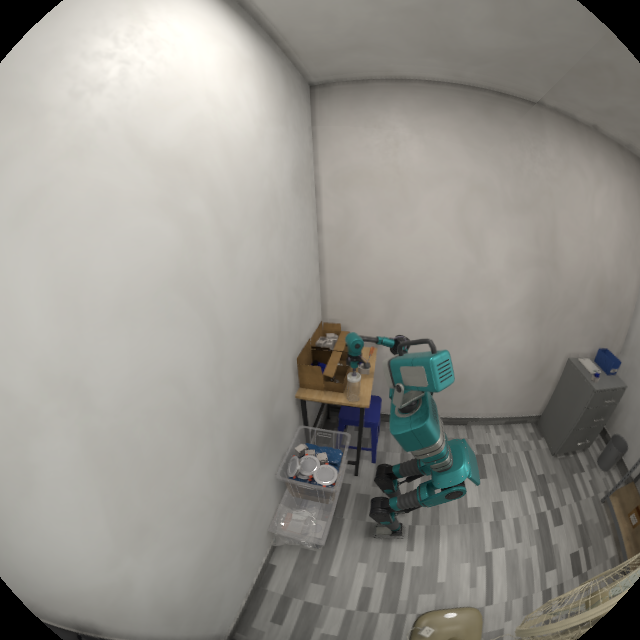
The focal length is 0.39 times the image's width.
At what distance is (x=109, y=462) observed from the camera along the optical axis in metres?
0.293

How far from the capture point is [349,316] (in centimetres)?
169.8

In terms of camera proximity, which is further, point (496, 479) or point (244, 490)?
point (496, 479)

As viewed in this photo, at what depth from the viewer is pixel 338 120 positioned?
1.181m

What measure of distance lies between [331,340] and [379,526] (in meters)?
1.258

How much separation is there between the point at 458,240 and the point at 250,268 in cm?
123.1

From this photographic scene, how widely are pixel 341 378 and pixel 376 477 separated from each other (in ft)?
1.977

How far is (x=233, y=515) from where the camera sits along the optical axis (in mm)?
686

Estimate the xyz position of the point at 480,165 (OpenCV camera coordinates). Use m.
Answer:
(0.967, -0.930, 1.064)

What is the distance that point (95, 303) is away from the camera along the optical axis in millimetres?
297

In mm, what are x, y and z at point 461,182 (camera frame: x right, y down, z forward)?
(844, -821, 1149)

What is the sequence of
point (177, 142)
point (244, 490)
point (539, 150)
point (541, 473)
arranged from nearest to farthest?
point (177, 142)
point (244, 490)
point (539, 150)
point (541, 473)

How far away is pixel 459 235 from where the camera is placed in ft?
4.214

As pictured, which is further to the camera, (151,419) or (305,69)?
(305,69)

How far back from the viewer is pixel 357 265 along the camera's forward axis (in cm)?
154.2

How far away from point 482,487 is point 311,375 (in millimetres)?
1507

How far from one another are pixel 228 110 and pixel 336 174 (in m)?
0.930

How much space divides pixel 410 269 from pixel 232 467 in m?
1.412

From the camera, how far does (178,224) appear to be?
0.471 m

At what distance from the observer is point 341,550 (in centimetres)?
99.4

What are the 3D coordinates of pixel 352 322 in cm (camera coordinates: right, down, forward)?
(22.6, 1.7, 171.0)

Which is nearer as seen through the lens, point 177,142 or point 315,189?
point 177,142

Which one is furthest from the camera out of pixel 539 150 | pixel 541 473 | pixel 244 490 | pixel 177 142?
pixel 541 473
